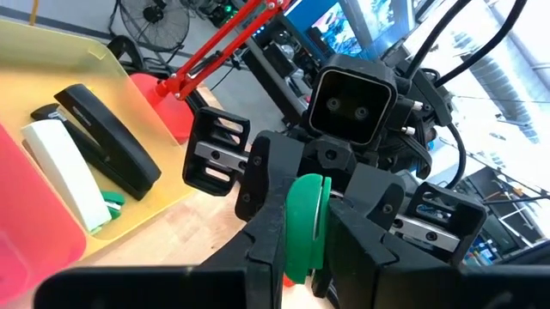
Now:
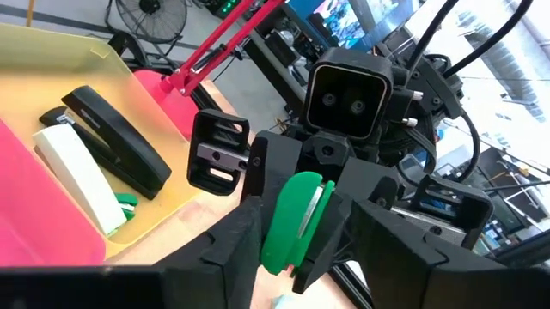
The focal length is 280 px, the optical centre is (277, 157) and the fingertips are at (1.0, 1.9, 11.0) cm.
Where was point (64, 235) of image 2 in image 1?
[44, 229]
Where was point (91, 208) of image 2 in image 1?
[75, 203]
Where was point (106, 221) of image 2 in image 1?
[90, 217]
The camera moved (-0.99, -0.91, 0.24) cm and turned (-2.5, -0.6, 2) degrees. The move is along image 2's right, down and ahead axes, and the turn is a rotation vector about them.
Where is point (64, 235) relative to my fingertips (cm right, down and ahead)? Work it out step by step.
Match in image 1: (44, 229)
Lens distortion: small
Without the rotation = (44, 229) rotated by (2.5, 0.6, -2) degrees = (54, 223)
Shift in y = 223 - 235 = -12 px
Pixels from centre = 223 - 157 = 66 px
Depth = (focal length · move down - pixels from centre · move ahead) / shift = (280 · (-0.91) - 66 · 0.24) / (-12) = (-254.8 - 15.84) / (-12) = -270.64 / (-12) = 22.6 cm
Right of the camera ≈ -17.4 cm
Down from the camera ≈ 6.4 cm
From the fingertips = (right, down, depth) - fingertips = (-17.4, 6.4, 22.6) - (1.0, 1.9, 11.0) = (-18.4, 4.5, 11.6) cm
Would closing now pinch that exact spot? no
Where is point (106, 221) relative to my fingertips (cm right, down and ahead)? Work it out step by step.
Match in image 1: (90, 217)
Lens distortion: small, but the point shifts too little to triangulate reliably
Estimated depth ≈ 27.1 cm
Right of the camera = (x - centre x) · depth / focal length = (106 - 277) · 27.1 / 280 = -16.6 cm
Down from the camera = (y - centre y) · depth / focal length = (221 - 157) · 27.1 / 280 = 6.2 cm
From the fingertips = (right, down, depth) - fingertips = (-16.6, 6.2, 27.1) - (1.0, 1.9, 11.0) = (-17.6, 4.3, 16.1) cm
Would closing now pinch that exact spot? no
